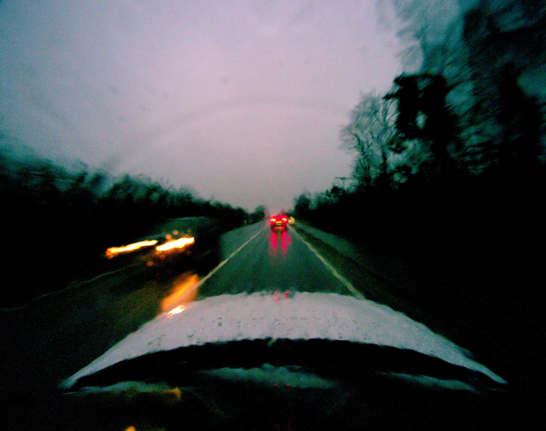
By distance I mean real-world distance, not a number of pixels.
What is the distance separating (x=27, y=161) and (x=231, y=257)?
2336 cm

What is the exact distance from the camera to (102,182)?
2247cm

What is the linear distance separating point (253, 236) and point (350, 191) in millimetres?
35405

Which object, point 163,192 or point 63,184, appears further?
point 163,192

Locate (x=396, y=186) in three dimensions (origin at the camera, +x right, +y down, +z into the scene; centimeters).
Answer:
(1865, -424, 3172)

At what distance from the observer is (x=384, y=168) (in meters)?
33.0

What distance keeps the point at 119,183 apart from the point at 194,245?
72.9ft

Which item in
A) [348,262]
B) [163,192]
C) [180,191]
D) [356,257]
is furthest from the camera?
[180,191]

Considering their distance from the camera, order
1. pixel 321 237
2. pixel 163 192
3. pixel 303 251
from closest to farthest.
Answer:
pixel 303 251, pixel 321 237, pixel 163 192

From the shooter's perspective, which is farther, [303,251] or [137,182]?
[137,182]

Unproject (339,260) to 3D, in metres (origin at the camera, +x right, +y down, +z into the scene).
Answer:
(2.22, 1.63, 7.24)

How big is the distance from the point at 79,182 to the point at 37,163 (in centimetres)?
305

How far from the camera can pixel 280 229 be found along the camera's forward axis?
71.3ft

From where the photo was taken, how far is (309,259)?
7.06 meters

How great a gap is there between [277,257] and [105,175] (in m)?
26.9

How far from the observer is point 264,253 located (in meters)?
8.25

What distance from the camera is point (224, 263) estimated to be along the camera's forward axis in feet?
21.9

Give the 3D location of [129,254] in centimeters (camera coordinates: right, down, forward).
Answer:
(-950, 254, 1321)

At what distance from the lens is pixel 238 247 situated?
943 centimetres

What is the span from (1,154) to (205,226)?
1785 centimetres

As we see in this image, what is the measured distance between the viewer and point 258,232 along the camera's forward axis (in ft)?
60.9

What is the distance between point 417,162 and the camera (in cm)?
1567

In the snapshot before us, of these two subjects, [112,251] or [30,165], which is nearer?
[112,251]
